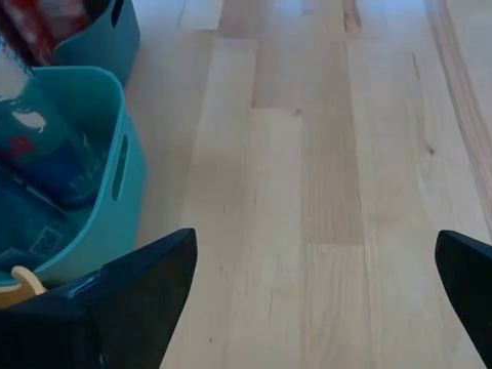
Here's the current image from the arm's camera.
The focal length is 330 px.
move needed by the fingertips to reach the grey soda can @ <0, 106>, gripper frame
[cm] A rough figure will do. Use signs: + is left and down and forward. [15, -4, 8]
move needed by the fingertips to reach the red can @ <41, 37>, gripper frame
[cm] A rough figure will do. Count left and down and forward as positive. [19, -8, 17]
